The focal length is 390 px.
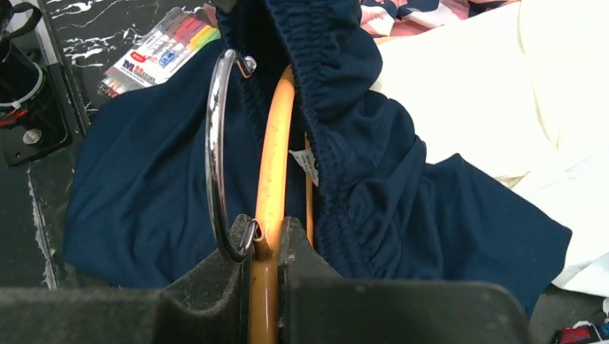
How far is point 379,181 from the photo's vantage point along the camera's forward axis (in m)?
0.25

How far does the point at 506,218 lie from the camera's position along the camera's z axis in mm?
264

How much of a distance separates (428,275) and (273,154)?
6.25 inches

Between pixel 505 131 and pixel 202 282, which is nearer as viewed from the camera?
pixel 202 282

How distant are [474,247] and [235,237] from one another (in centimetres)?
20.1

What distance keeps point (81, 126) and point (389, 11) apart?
358 millimetres

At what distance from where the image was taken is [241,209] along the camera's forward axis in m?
0.31

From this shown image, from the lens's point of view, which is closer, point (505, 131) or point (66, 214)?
point (505, 131)

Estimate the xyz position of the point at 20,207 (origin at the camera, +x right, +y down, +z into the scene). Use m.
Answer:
(-0.285, 0.036, 0.371)

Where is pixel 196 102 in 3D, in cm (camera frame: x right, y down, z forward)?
(-10.6, -6.8, 37.3)

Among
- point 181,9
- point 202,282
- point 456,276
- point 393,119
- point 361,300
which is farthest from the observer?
point 181,9

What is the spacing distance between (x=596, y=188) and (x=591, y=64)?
0.320 feet

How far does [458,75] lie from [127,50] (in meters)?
0.38

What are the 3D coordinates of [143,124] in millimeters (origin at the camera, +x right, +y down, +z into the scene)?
(-156, -46, 367)

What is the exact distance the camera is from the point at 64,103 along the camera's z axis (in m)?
0.43

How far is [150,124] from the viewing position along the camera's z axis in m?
0.37

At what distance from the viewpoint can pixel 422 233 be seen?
28.0 cm

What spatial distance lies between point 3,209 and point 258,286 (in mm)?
403

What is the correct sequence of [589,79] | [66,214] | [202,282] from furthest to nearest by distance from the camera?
1. [66,214]
2. [589,79]
3. [202,282]

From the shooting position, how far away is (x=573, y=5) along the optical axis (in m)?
0.37

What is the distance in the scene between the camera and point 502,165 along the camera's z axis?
0.31 meters

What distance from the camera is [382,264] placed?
250 mm

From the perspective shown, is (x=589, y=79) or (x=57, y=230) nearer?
(x=589, y=79)
